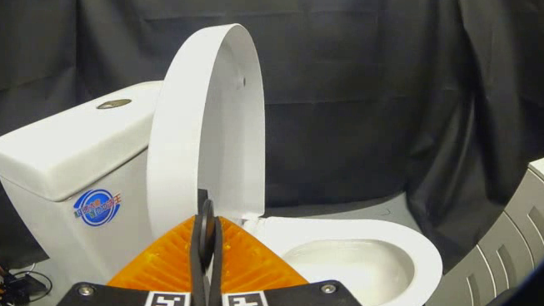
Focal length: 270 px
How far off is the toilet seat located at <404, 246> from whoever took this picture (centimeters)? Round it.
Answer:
About 46 cm.
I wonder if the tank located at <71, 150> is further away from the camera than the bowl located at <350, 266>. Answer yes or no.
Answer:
No.
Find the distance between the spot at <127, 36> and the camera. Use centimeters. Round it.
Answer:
About 87 cm.
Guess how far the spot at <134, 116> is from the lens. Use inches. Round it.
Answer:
About 11 in.
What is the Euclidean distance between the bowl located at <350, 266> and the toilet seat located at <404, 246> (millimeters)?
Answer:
About 128 mm.
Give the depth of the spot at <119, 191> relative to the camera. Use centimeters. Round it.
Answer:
About 26 cm.
